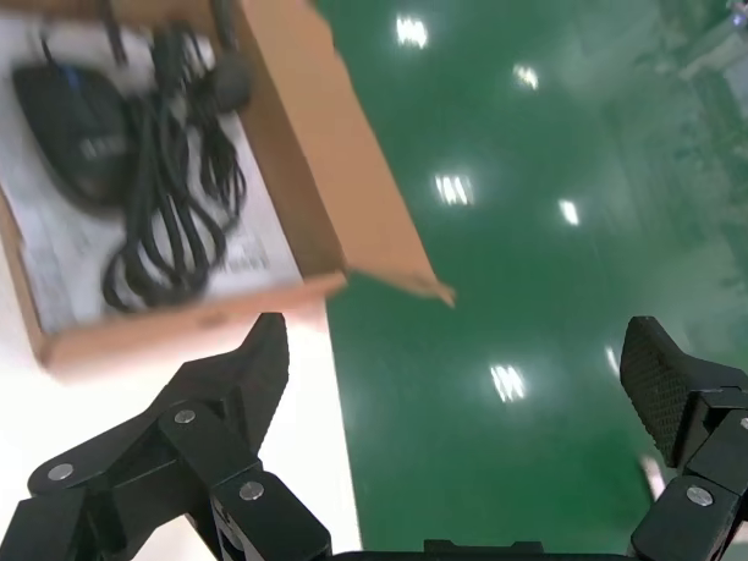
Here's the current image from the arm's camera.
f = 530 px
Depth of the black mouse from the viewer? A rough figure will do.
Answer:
0.33 m
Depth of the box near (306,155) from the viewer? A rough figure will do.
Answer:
0.38 m
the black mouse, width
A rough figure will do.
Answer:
0.06 m
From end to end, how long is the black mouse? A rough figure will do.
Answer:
0.10 m
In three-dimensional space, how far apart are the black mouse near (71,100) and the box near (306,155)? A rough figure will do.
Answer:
0.15 m
